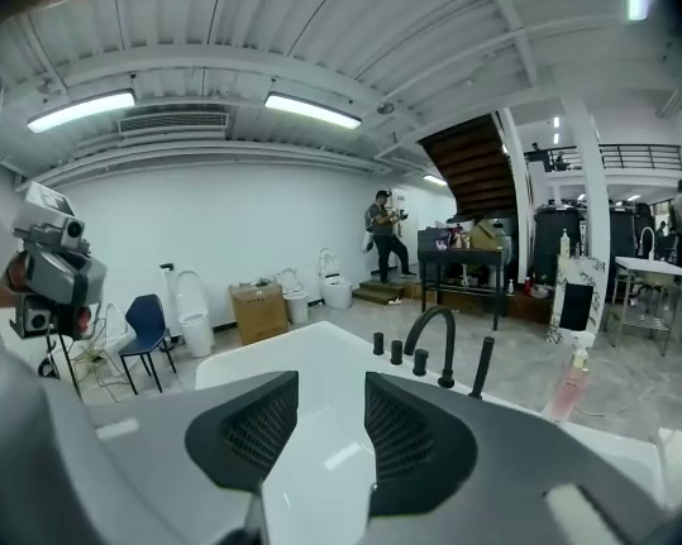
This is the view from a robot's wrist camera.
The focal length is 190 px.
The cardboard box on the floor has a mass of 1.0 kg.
Q1. Point <400, 331> vs point <223, 314>: is the first one nearer the camera? Write 1 for yes and 0 for no.
A1. 1

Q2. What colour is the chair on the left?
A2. Dark blue

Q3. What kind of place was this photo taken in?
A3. It is a large indoor room with white walls, exposed ceiling beams and a shiny grey floor.

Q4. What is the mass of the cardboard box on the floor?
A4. 1.0 kg

Q5. Please tell me the depth of the spout seen at <449, 340> as seen from the camera.
A5. 0.49 m

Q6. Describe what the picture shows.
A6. A gripper is held over a white tub with black taps, with toilets, a cardboard box, a chair and a standing person in the room beyond.

